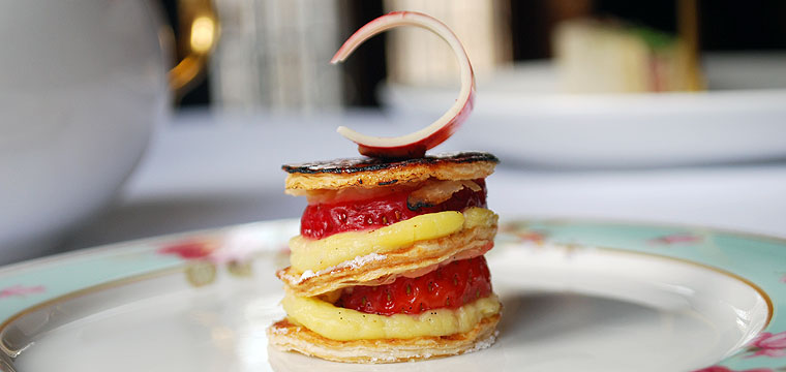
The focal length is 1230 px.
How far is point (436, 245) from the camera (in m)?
0.28
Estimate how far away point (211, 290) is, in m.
0.34
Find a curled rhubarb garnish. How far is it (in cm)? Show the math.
Pixel: (437, 126)
Edge pixels: (412, 11), (414, 157)
Span in pixels = √((414 - 412)² + (157 - 11)²) = 146 px
Physical span ≈ 3.4 cm
Distance = focal length · physical span / span in pixels = 1230 · 3.4 / 146 = 28.6 cm
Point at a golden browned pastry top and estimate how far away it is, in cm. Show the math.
Pixel: (387, 171)
Edge pixels: (288, 177), (499, 160)
Span in pixels = √((499 - 288)² + (177 - 160)²) = 212 px
Physical span ≈ 4.9 cm
Distance = focal length · physical span / span in pixels = 1230 · 4.9 / 212 = 28.4 cm
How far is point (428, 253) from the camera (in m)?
0.28
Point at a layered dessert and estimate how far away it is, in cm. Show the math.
Pixel: (392, 241)
Edge pixels: (367, 362), (439, 21)
Span in pixels = √((439 - 367)² + (362 - 21)²) = 349 px
Physical span ≈ 8.1 cm
Distance = focal length · physical span / span in pixels = 1230 · 8.1 / 349 = 28.5 cm
